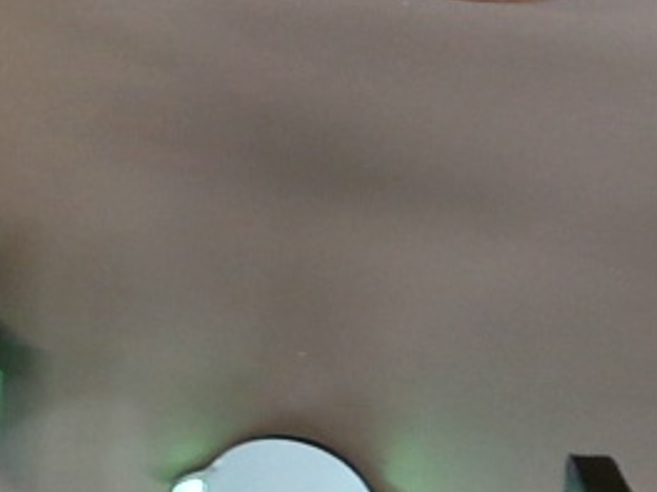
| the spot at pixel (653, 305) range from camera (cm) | 67 |
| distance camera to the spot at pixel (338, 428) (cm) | 77 |
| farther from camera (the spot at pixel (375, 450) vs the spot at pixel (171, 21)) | spot at pixel (375, 450) |
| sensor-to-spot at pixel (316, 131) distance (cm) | 66 |
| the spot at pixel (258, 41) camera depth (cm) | 64 |
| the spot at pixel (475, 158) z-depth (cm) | 65 |
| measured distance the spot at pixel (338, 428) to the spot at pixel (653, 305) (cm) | 26 |
